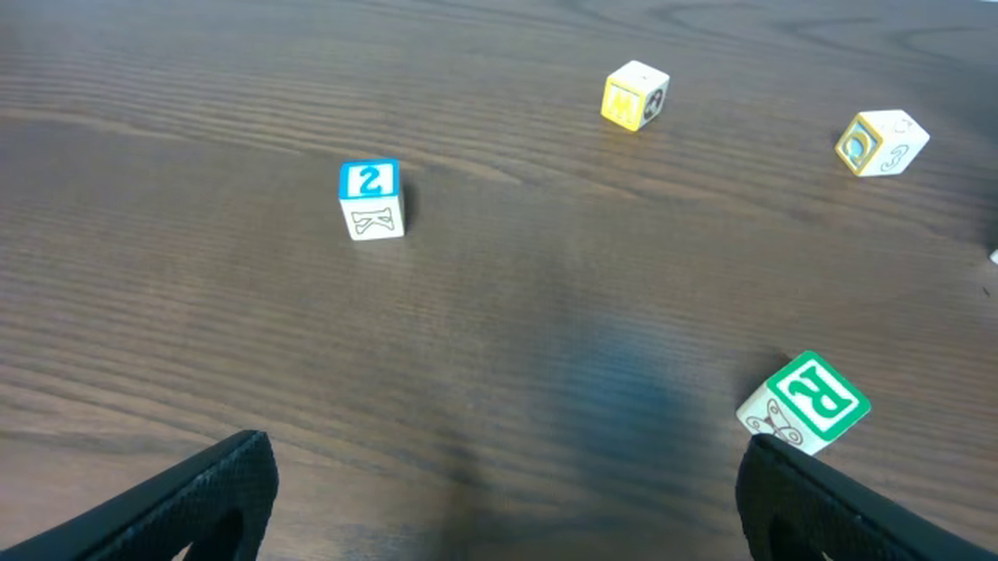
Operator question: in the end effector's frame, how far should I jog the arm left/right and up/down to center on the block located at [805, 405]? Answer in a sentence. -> It's 4.5 inches to the right and 2.1 inches down.
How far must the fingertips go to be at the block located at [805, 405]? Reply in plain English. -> Distance from the fingertips to the block located at [805, 405]: 5.9 inches.
